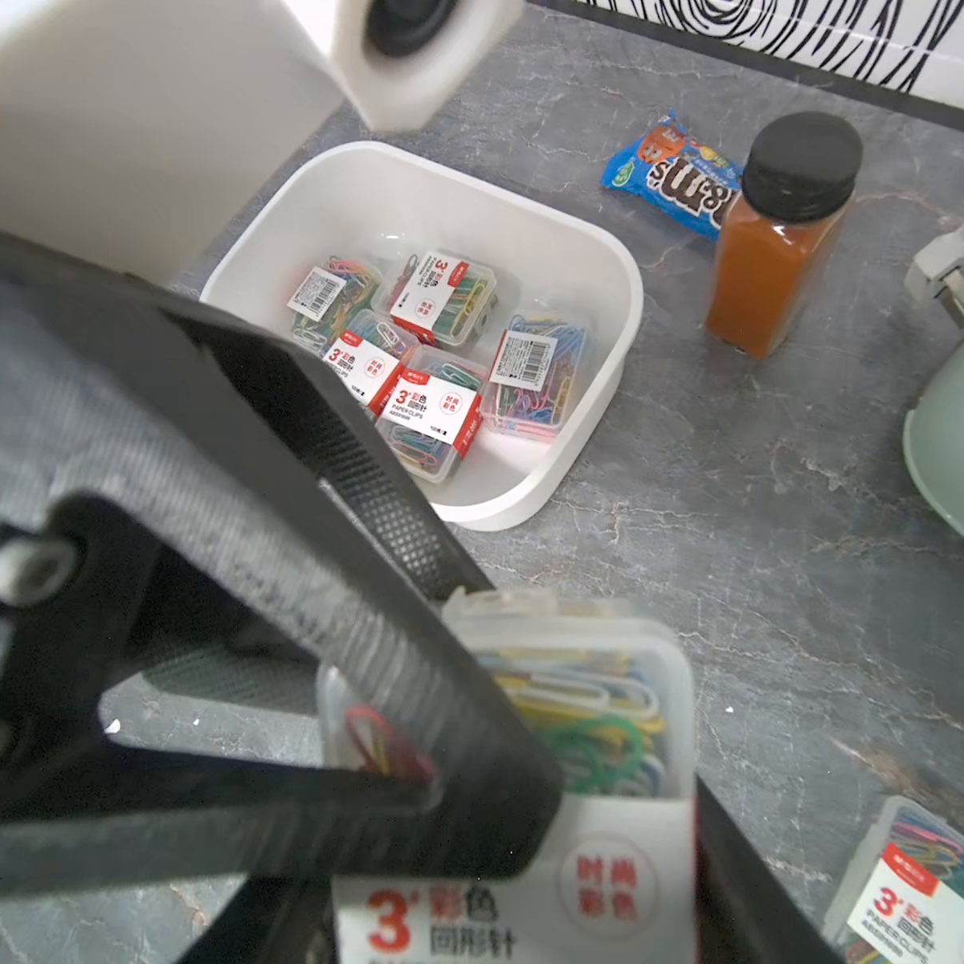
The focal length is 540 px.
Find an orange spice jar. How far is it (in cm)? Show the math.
Position in the image: (779, 232)
Opposite edges: (729, 212), (831, 249)
Span in pixels = sqrt((831 - 729)**2 + (249 - 212)**2) = 109 px
Real span ~ 4.6 cm
Depth = focal length * real span / span in pixels = 540 * 4.6 / 109 = 22.8 cm
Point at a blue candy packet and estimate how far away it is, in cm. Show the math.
Position in the image: (667, 169)
Opposite edges: (659, 207), (693, 138)
Span in pixels = sqrt((693 - 659)**2 + (207 - 138)**2) = 77 px
Real span ~ 4.6 cm
Depth = focal length * real span / span in pixels = 540 * 4.6 / 77 = 32.3 cm
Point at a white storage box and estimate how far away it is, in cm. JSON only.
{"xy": [373, 202], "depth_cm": 35.7}
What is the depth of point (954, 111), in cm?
34.5
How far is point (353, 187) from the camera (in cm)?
34.9
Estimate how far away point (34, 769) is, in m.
0.06
